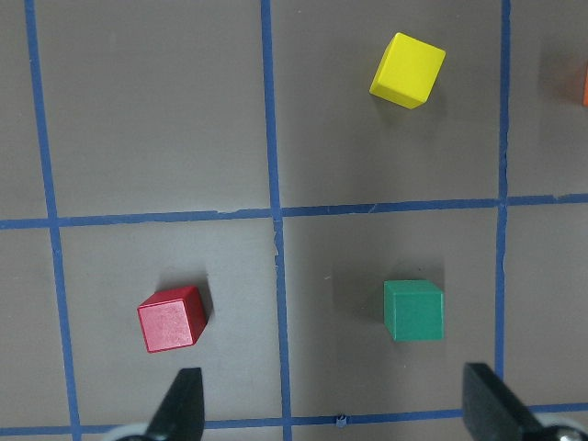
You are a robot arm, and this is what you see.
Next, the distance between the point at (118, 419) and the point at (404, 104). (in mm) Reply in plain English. The segment joining the point at (118, 419) and the point at (404, 104) has a length of 470 mm.
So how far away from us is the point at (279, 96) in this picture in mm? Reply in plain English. The range from the camera to the point at (279, 96) is 442 mm.
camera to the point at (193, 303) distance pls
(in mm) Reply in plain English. The point at (193, 303) is at a depth of 445 mm.
